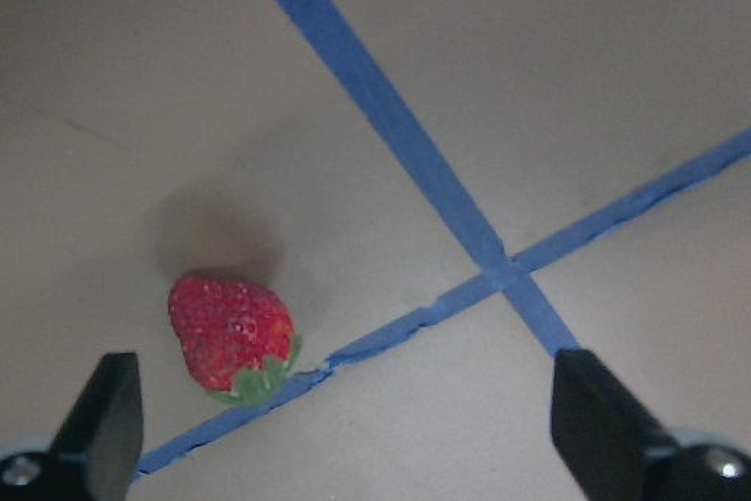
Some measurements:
to reach the strawberry at (234, 328) do the jaws go right? Answer in JSON.
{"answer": false}
What distance separates the strawberry at (234, 328) from the camera, in inches? Answer in JSON.
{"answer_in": 7.0}
